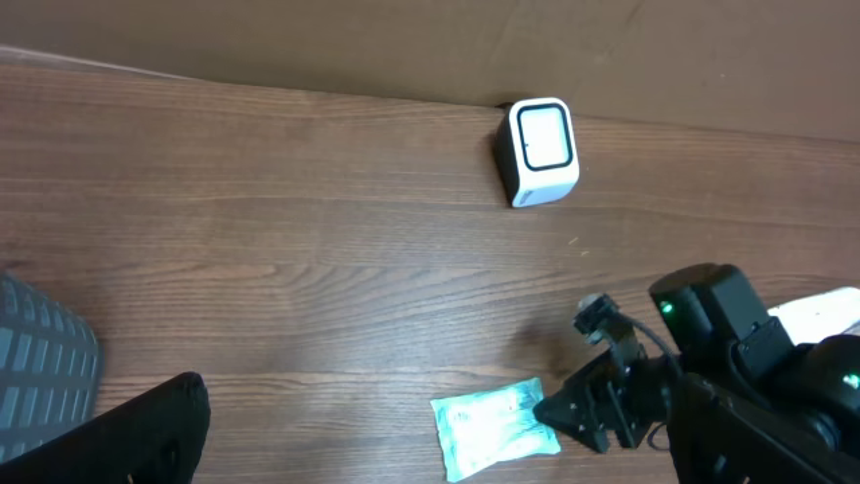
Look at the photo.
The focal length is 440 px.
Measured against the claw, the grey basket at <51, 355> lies left.
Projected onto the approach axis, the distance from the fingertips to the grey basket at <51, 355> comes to 19.9 centimetres.
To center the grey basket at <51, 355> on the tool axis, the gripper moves 30.4 centimetres left and 16.0 centimetres down.
